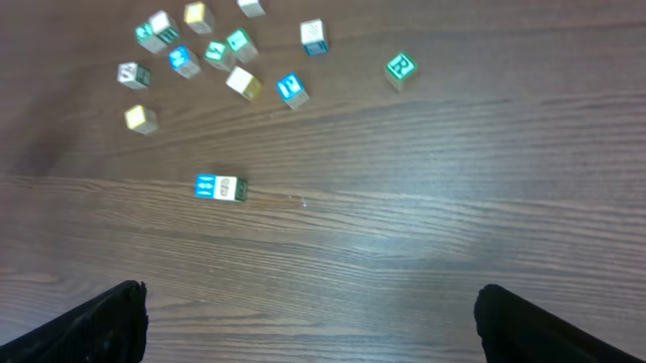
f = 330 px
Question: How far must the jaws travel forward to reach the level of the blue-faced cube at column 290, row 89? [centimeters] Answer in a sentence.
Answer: Measured along the approach axis, the fingertips are short of the blue-faced cube at column 290, row 89 by 36.8 cm.

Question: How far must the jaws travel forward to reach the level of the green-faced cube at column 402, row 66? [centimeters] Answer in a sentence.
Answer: Measured along the approach axis, the fingertips are short of the green-faced cube at column 402, row 66 by 34.2 cm.

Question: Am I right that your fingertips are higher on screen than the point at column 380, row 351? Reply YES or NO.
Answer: YES.

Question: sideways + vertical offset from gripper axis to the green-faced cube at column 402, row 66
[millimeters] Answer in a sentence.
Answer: The sideways and vertical offset from the gripper's axis to the green-faced cube at column 402, row 66 is 96 mm to the right and 33 mm up.

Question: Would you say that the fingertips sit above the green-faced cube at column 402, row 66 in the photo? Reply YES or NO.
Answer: NO.

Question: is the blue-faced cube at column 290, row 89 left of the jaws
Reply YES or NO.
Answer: YES.

